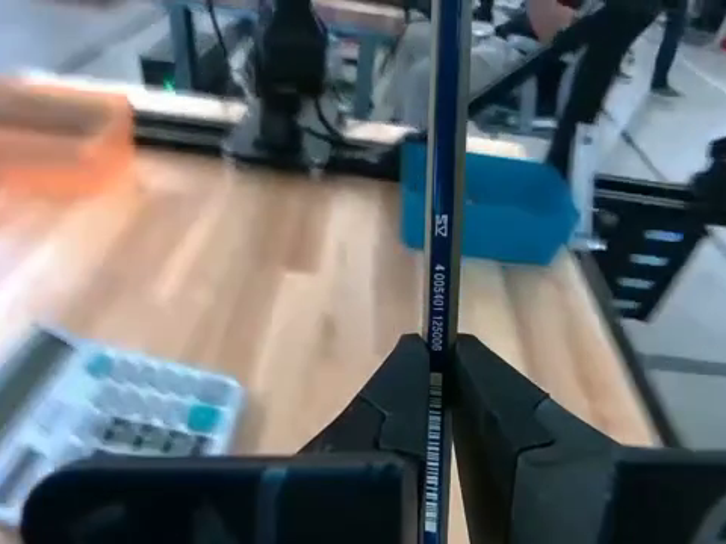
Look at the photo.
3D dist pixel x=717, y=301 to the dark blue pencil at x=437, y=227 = 2.454 meters.
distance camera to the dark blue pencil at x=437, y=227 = 0.087 meters.
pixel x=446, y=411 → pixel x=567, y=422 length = 0.028 meters.
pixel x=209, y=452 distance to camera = 0.316 meters.
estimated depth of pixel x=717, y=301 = 2.006 meters.
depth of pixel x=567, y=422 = 0.065 meters.
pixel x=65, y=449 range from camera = 0.297 meters.
